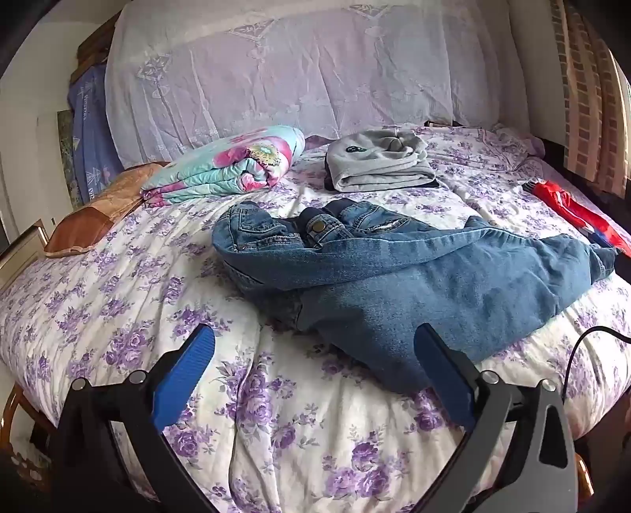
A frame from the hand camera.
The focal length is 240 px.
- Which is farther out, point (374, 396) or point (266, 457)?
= point (374, 396)
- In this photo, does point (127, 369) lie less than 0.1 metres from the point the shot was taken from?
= no
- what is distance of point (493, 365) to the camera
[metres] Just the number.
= 0.142
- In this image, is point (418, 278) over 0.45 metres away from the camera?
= no
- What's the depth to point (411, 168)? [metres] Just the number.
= 0.485
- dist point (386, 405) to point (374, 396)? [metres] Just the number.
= 0.011
